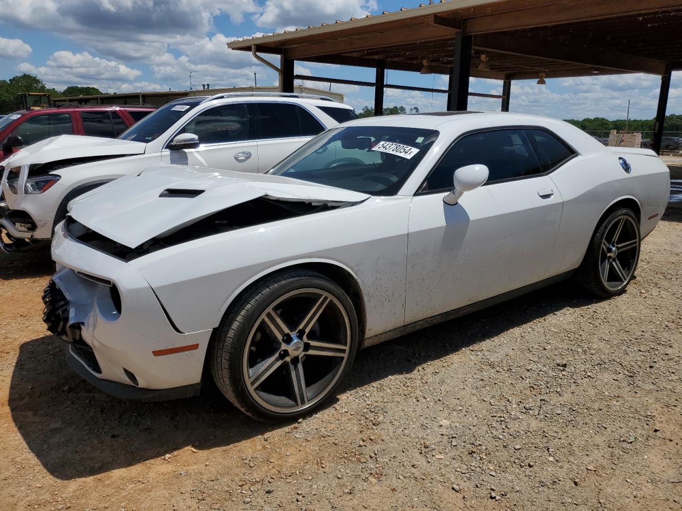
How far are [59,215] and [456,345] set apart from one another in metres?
4.27

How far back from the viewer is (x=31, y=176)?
559 cm

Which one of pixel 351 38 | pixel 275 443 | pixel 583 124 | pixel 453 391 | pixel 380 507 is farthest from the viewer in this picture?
pixel 583 124

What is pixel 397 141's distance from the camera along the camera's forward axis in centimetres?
368

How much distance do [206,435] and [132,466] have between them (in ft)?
1.28

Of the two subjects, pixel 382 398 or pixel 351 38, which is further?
pixel 351 38

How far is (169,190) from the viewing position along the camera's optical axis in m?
3.03

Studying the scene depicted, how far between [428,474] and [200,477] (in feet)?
3.50

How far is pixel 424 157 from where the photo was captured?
345cm

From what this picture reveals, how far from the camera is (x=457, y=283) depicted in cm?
347

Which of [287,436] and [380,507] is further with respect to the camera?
[287,436]

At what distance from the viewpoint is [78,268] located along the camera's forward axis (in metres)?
2.64

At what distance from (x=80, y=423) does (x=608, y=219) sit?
4155mm

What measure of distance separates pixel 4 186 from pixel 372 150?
4403 millimetres

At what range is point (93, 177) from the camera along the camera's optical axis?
5.69 metres

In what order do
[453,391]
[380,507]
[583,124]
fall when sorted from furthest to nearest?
[583,124], [453,391], [380,507]

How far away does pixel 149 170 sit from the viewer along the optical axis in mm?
3789

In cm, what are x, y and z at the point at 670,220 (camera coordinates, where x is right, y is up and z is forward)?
(544, 58, 878)

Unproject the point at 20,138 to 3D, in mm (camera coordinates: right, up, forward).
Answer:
(-4766, 1747, 7906)

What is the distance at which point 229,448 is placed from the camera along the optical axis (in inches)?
106

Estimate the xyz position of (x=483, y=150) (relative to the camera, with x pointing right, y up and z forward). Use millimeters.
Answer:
(1023, 755, 3814)

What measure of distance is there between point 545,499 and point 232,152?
5118 millimetres

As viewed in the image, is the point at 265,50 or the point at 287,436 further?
the point at 265,50
